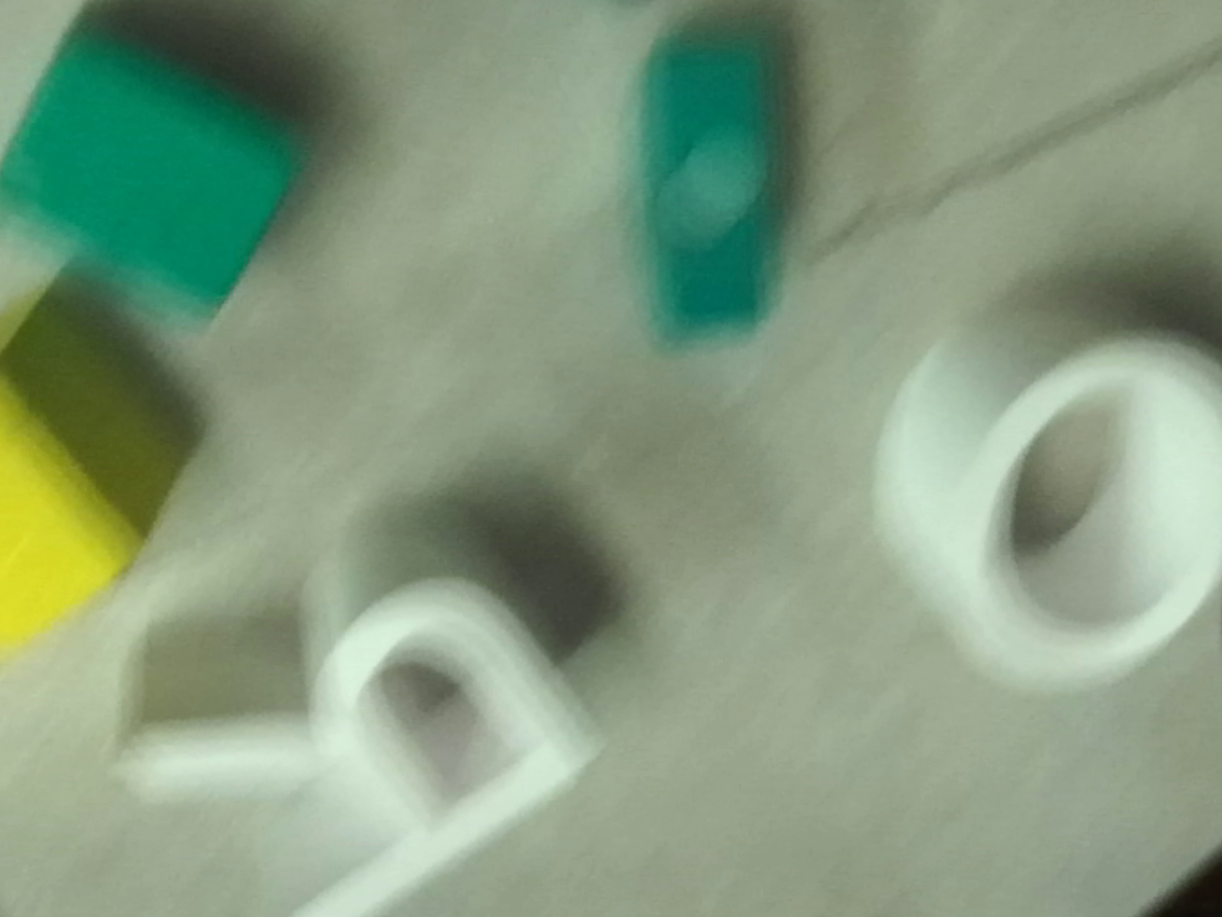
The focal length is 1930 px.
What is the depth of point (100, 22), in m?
0.33
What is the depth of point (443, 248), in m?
0.36
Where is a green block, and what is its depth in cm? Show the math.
Pixel: (149, 167)
Edge pixels: (28, 111), (263, 235)
Size in pixels = √((263 − 28)² + (235 − 111)²) = 266 px
True size ≈ 4.1 cm
Distance = focal length × true size / size in pixels = 1930 × 4.1 / 266 = 29.7 cm
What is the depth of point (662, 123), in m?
0.34
